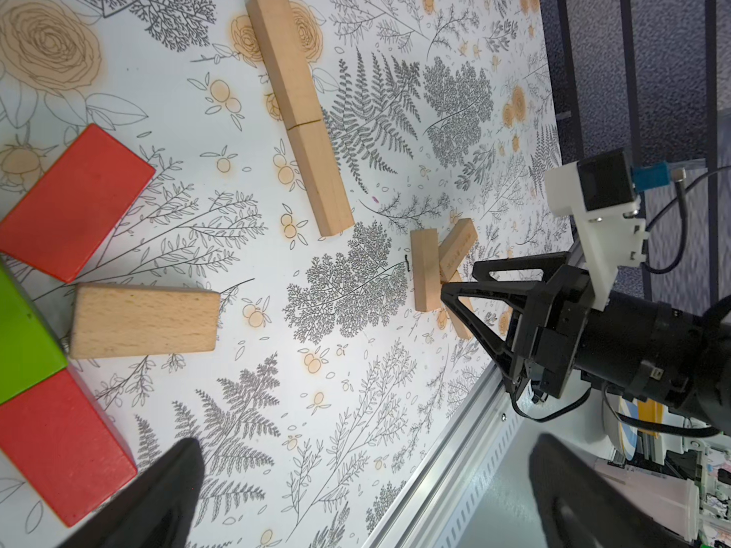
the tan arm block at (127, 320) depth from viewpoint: 152 millimetres
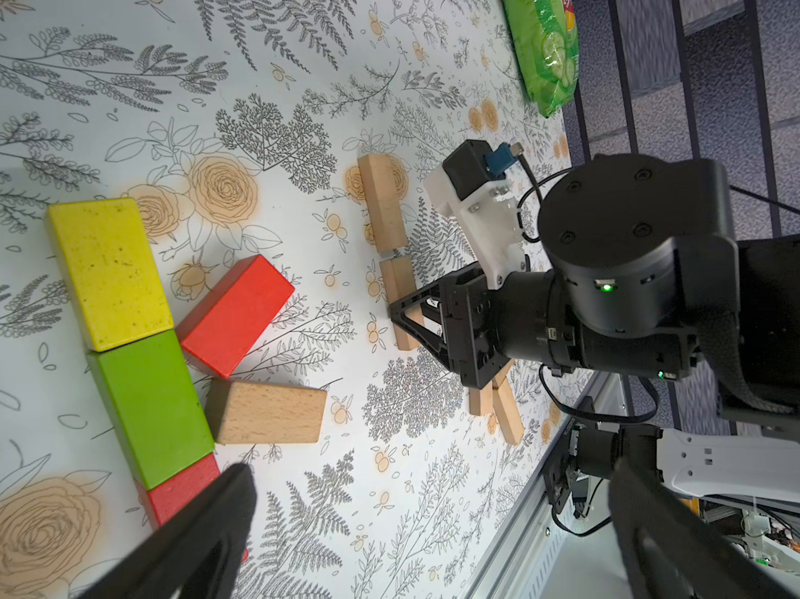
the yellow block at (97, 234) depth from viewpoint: 155 millimetres
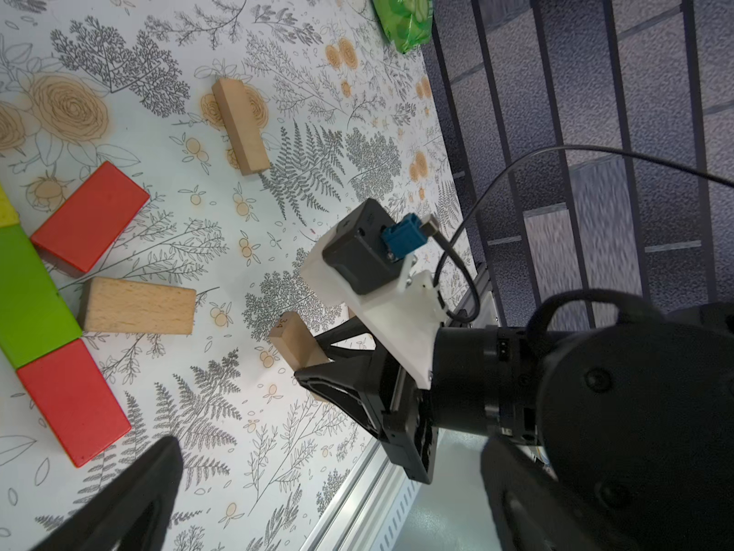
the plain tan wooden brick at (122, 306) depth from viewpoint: 181 millimetres
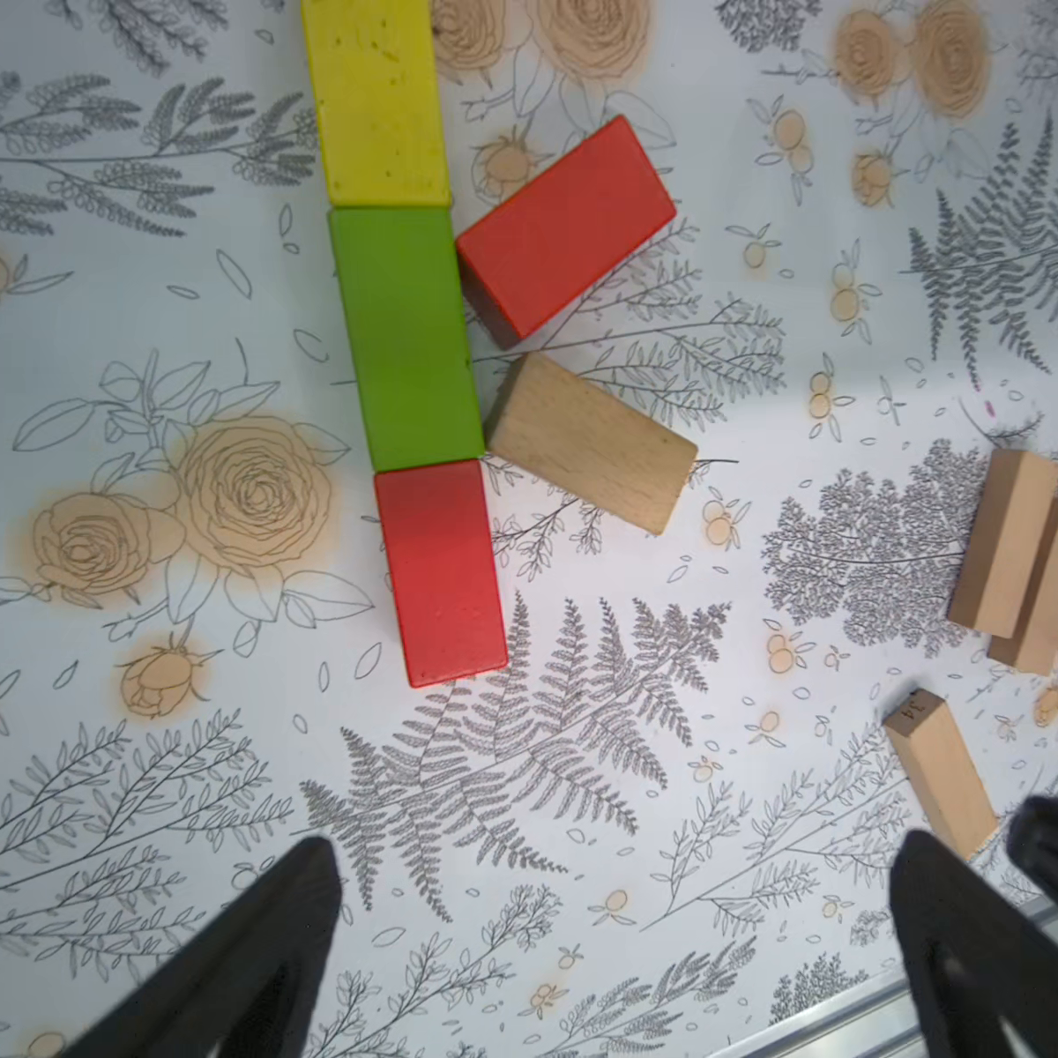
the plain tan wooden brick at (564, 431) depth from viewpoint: 170 millimetres
